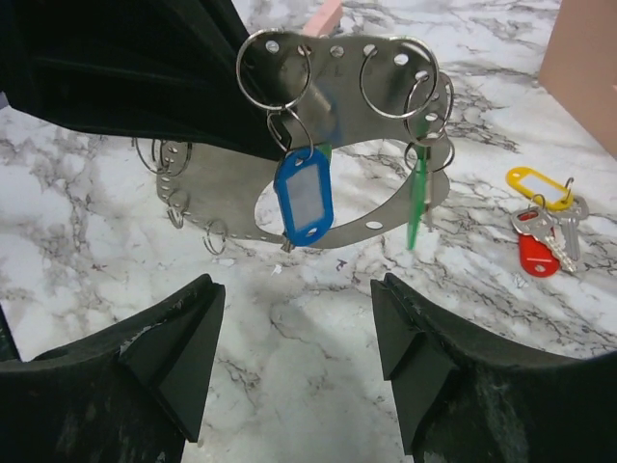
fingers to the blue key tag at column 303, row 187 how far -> 1.5 inches
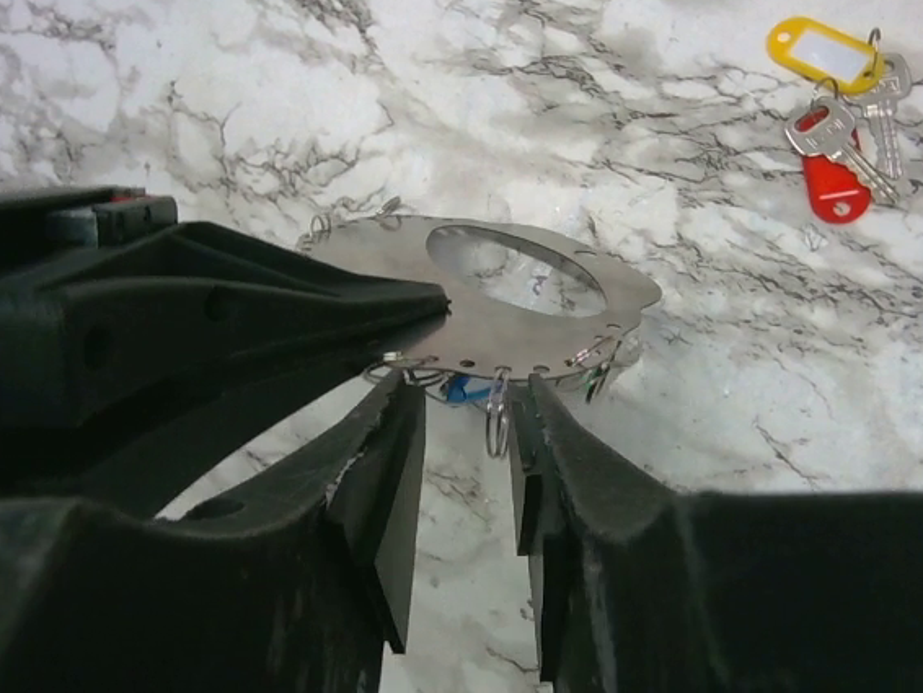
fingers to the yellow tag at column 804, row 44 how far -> 8.9 inches
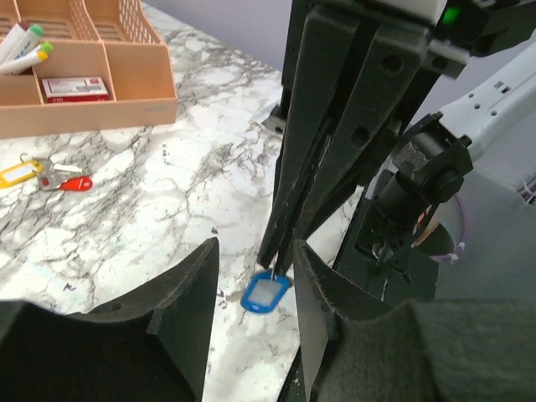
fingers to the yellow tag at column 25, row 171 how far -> 13.3 inches
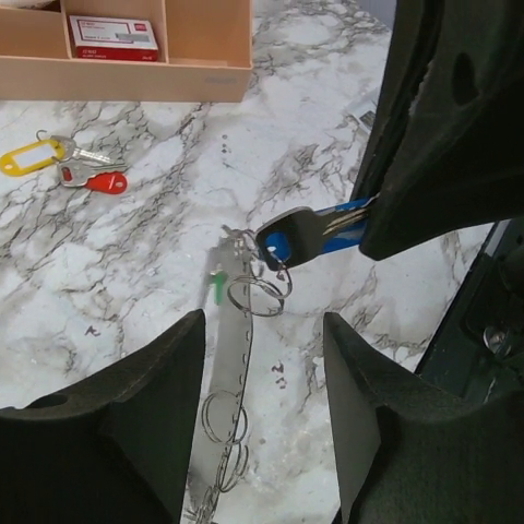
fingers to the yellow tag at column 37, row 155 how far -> 11.3 inches
